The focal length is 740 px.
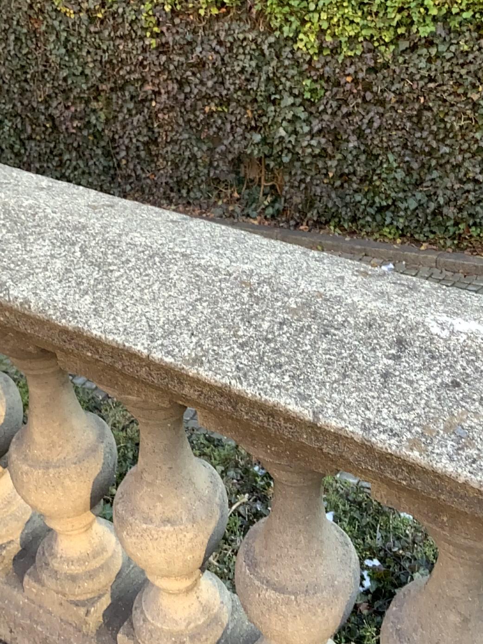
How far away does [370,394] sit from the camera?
30.9 inches

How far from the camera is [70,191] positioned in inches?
47.9

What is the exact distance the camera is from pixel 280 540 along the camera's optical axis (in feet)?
3.73

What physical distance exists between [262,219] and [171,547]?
0.57 m

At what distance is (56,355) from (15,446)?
0.36m

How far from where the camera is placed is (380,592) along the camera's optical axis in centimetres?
282

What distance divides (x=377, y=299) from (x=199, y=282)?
229 millimetres

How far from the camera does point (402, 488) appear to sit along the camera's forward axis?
2.67 feet

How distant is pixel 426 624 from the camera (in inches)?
40.7

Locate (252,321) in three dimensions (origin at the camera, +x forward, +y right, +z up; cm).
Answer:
(89, 1, 0)

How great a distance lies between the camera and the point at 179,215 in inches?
45.3

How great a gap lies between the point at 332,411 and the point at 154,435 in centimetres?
52

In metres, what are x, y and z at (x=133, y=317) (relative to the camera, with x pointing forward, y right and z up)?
(0.91, -0.13, 0.01)

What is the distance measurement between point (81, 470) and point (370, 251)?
681 millimetres

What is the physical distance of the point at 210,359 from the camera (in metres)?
0.84

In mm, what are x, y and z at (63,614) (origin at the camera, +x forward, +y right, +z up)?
(1561, -368, -603)

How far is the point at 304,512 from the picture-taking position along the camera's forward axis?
1.11m
